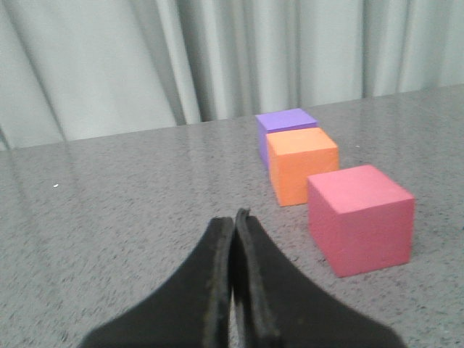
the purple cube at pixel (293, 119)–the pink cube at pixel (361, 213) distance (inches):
8.1
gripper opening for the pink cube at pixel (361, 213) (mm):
88
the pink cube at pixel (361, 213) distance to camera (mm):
247
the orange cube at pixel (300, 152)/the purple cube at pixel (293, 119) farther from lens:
purple cube
